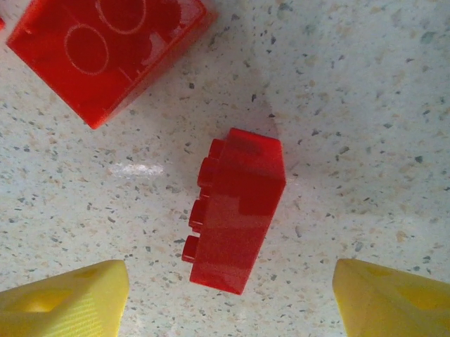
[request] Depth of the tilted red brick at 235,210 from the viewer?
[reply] 8.1 cm.
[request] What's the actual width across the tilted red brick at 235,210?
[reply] 2.4 cm.
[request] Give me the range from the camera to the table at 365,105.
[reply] 9.1 cm.
